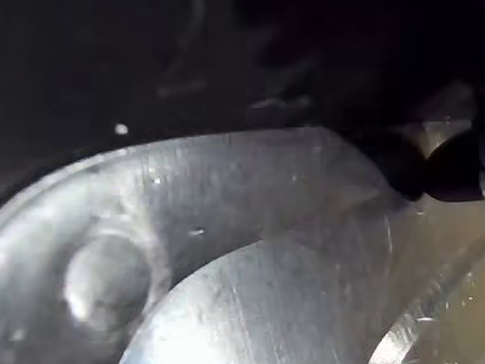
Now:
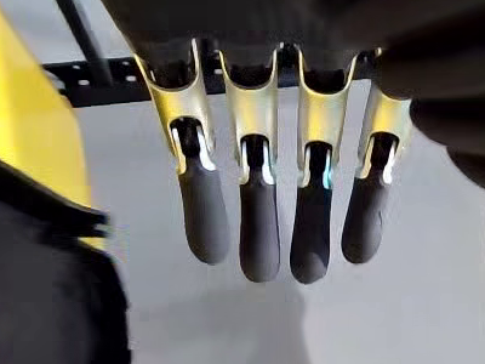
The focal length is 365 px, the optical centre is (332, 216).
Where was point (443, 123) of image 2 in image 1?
on the gripper
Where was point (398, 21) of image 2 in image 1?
on the gripper
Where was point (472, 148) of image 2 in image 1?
on the gripper
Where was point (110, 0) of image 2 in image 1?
on the gripper
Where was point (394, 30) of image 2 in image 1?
on the gripper
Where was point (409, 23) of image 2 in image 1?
on the gripper
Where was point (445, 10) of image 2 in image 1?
on the gripper
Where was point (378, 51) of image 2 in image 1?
on the gripper
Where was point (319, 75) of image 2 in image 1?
on the gripper
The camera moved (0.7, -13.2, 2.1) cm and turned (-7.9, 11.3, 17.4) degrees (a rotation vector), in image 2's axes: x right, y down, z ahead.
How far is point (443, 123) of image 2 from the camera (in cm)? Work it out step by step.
Match in image 1: it moves with the camera, so can't triangulate
Depth ≈ 7.4 cm
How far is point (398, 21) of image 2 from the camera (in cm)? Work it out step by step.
Match in image 1: it moves with the camera, so can't triangulate
Depth ≈ 6.0 cm
